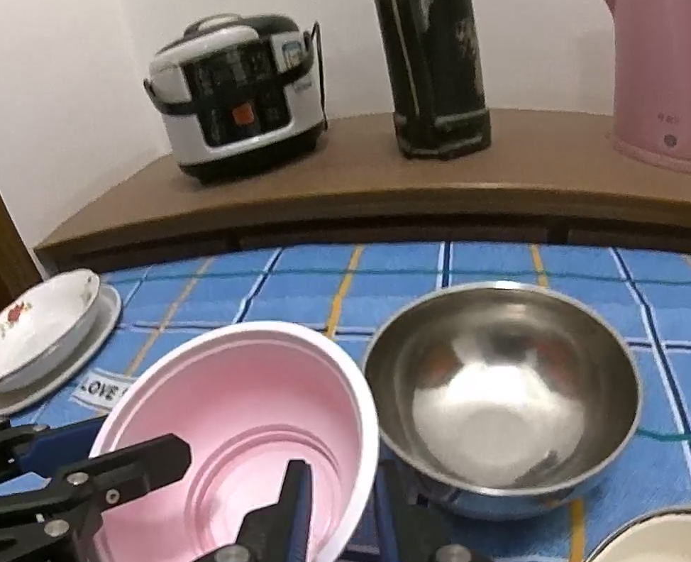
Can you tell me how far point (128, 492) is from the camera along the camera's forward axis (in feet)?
0.378

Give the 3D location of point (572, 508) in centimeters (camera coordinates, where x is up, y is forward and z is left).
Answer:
(-10.1, 16.1, -10.8)

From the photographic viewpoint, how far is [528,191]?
0.367 m

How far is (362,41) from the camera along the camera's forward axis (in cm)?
67.3

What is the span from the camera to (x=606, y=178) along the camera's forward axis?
0.373 metres

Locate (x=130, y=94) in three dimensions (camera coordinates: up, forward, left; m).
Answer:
(0.406, 0.757, 0.430)

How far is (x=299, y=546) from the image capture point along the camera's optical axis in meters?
0.078

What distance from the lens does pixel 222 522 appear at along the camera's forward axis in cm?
15.3

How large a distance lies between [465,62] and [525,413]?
0.371 metres

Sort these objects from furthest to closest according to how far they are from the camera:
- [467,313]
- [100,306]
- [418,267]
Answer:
[100,306], [418,267], [467,313]

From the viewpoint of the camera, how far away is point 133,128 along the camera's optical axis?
2.531 feet

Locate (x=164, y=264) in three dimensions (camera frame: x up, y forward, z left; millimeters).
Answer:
(25, 462, 203)

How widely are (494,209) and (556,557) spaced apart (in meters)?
0.307

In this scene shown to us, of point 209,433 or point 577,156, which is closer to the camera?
point 209,433

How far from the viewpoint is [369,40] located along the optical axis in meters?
0.669

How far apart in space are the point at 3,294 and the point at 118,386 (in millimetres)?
411

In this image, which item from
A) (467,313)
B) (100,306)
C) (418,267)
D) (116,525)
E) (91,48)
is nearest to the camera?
(116,525)

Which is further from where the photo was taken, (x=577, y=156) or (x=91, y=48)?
(x=91, y=48)

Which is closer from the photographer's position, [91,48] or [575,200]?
[575,200]

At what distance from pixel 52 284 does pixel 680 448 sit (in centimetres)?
58.8

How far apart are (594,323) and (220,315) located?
0.278m

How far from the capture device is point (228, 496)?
0.161 meters

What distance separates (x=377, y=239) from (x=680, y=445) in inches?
12.81
